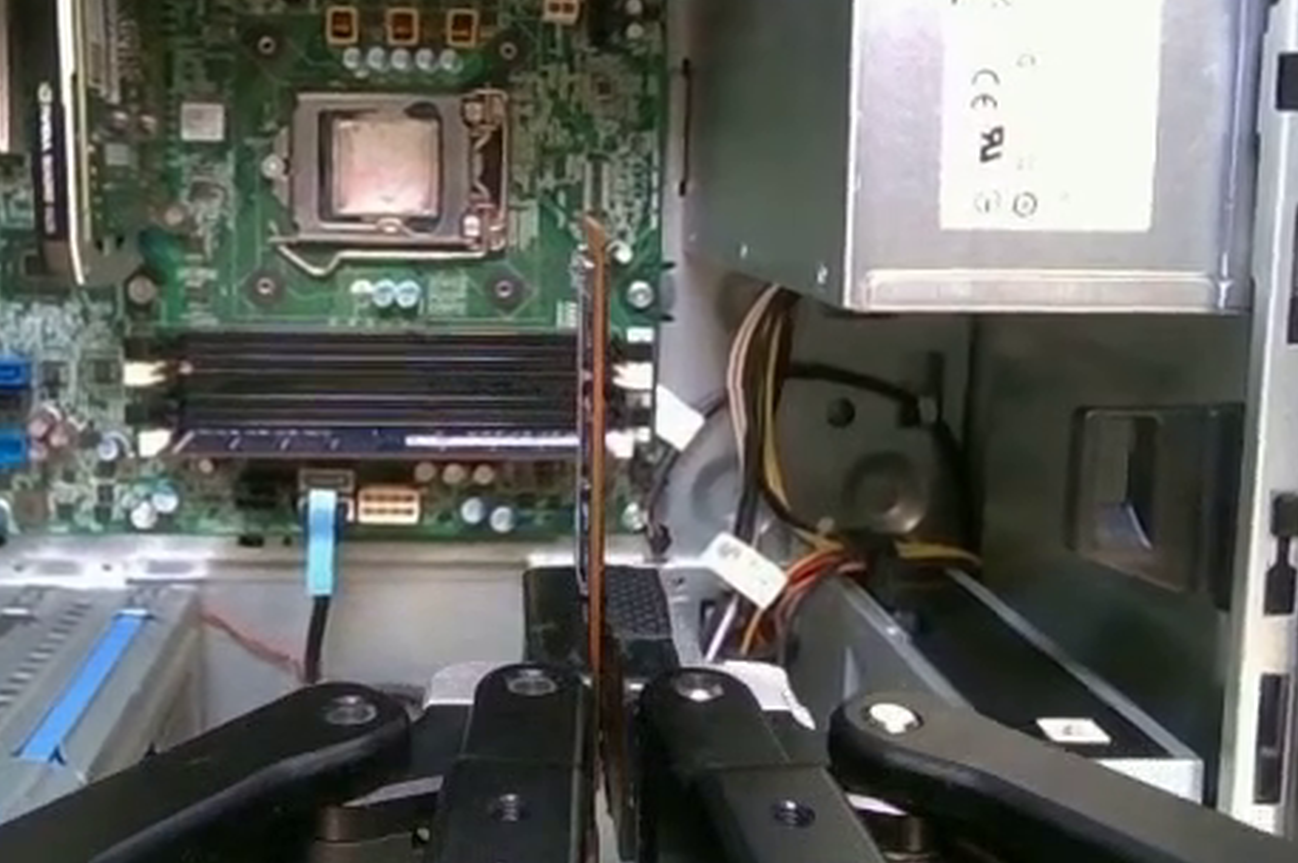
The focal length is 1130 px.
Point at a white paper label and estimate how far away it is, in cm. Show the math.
Pixel: (1049, 137)
Edges: (943, 30), (1159, 38)
Span in pixels = √((1159 - 943)² + (38 - 30)²) = 216 px
Real span ≈ 4.3 cm
Distance from the camera = focal length · real span / span in pixels = 1130 · 4.3 / 216 = 22.5 cm
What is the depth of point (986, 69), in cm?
21.5
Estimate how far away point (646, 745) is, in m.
0.112
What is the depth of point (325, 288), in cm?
35.5
